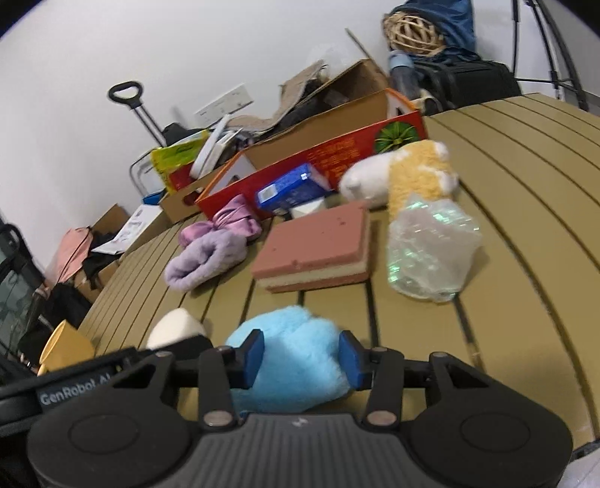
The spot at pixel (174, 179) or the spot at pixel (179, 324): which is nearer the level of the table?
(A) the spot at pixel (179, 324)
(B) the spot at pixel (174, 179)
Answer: A
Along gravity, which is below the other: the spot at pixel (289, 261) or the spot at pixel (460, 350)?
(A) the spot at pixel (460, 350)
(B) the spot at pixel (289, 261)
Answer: A
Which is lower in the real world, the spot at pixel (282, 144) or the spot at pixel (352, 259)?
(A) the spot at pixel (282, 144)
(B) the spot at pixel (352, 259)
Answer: B
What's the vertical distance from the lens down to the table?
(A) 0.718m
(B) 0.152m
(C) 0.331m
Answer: B
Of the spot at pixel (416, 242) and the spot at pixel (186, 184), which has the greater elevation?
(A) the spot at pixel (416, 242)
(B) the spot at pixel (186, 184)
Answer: B
